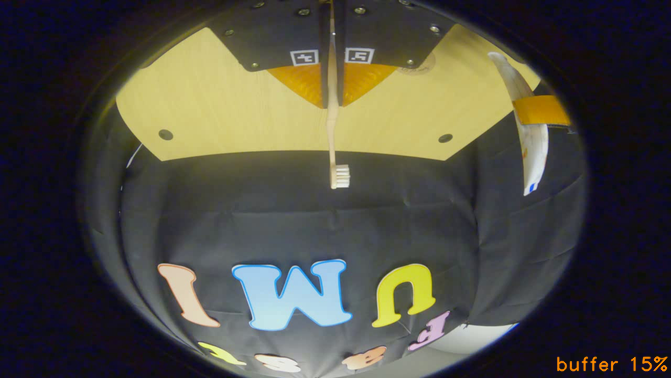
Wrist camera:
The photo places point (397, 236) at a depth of 595 millimeters.
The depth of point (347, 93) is 115 millimeters.
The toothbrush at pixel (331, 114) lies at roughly 145 millimeters from the camera.
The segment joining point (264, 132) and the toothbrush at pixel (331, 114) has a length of 291 millimeters.
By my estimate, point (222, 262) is 384 millimeters from the camera.
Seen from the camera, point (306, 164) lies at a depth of 580 millimeters.
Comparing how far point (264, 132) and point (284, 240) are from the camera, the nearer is point (264, 132).
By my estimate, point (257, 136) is 381 millimeters from the camera.
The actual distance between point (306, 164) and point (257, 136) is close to 229 millimeters.
